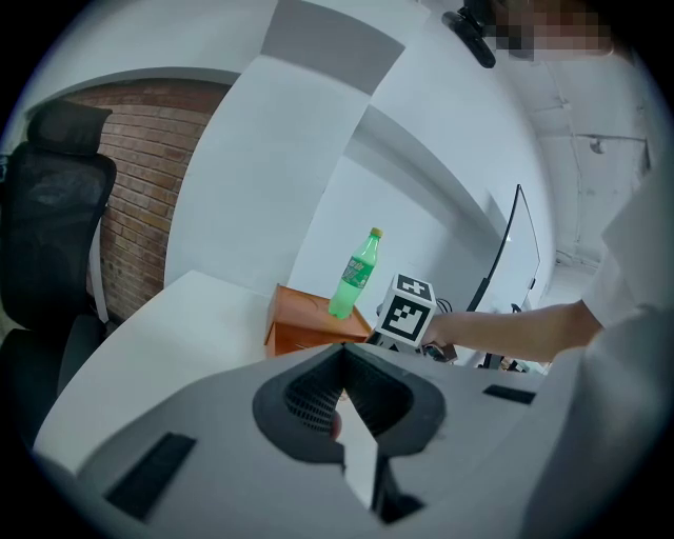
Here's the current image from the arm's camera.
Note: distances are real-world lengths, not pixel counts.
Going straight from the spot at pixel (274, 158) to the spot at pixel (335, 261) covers 17.5 inches.
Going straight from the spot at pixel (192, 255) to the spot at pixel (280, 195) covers 12.6 inches.
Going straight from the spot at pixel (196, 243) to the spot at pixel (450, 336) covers 25.1 inches.
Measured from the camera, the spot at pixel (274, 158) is 14.1 inches away.
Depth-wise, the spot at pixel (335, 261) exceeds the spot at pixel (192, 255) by 12.0 inches.
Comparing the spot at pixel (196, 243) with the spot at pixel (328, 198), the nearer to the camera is the spot at pixel (196, 243).
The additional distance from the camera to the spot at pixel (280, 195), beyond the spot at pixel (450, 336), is 7.1 inches.
